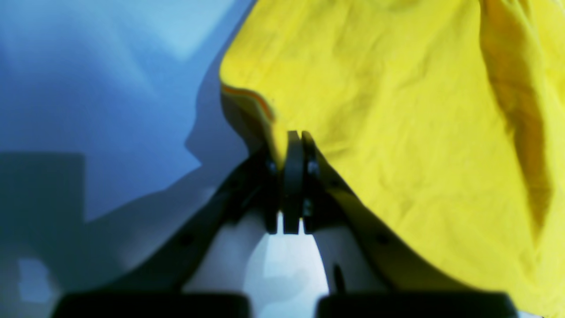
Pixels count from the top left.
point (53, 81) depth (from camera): 3.9 inches
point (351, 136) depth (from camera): 5.6 inches
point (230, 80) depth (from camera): 4.8 inches
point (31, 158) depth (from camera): 3.8 inches
